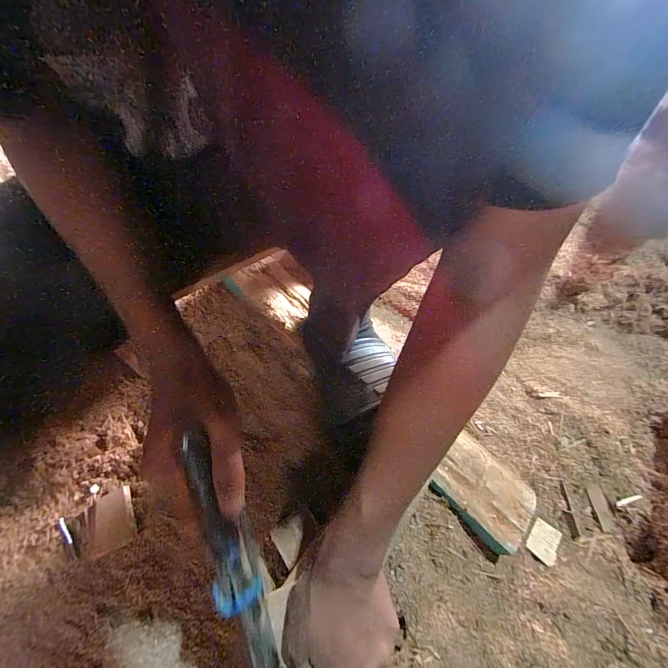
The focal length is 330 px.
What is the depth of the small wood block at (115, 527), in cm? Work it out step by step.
Edge pixels: (113, 489), (112, 552)
Actual span ≈ 7.5 cm
Span in the image = √((113 − 112)² + (552 − 489)²) = 63 px
Depth = focal length × actual span ÷ span in the image = 330 × 7.5 ÷ 63 = 39.3 cm
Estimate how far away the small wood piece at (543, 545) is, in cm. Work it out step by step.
Edge pixels: (553, 527), (537, 559)
Actual span ≈ 4.3 cm
Span in the image = √((553 − 537)² + (559 − 527)²) = 36 px
Depth = focal length × actual span ÷ span in the image = 330 × 4.3 ÷ 36 = 39.4 cm
